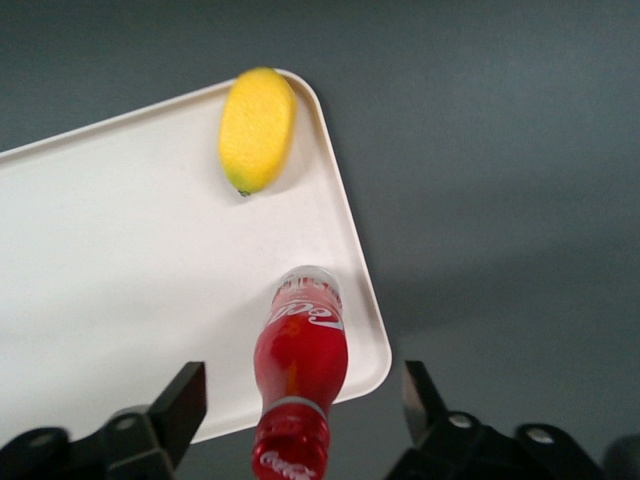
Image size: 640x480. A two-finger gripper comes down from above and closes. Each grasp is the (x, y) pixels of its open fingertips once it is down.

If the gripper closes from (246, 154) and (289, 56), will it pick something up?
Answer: No

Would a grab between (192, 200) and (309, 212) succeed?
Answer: No

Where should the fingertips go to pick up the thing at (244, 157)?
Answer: [[213, 126], [307, 149]]

